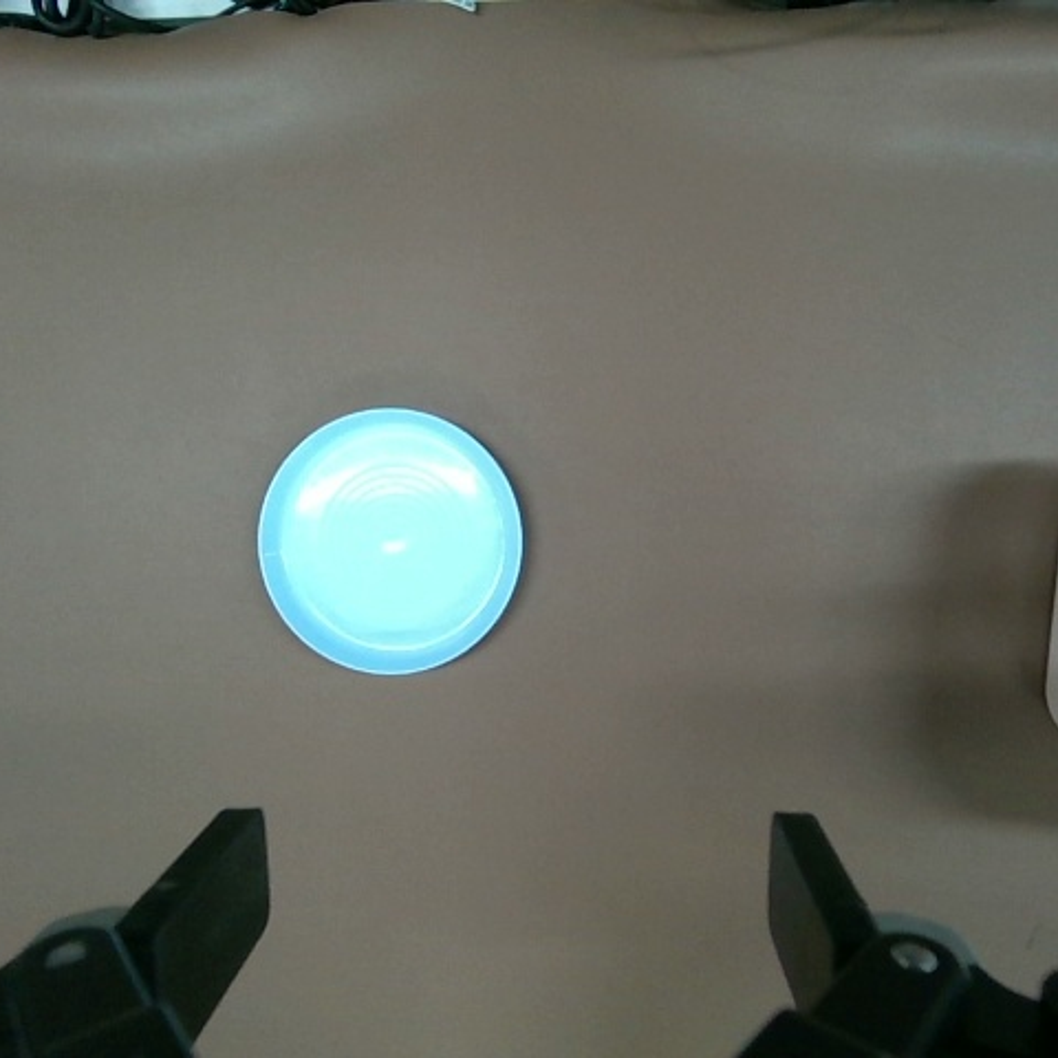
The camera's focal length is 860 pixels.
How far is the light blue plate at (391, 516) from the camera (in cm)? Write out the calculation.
True size ~ 18.5 cm
Opposite edges: (390, 408), (390, 673)
Size in the image = 673 - 408 = 265 px
Depth = focal length * true size / size in the image = 860 * 18.5 / 265 = 60.0 cm
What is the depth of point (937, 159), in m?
0.596
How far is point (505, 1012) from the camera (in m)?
0.617
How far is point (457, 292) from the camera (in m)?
0.608
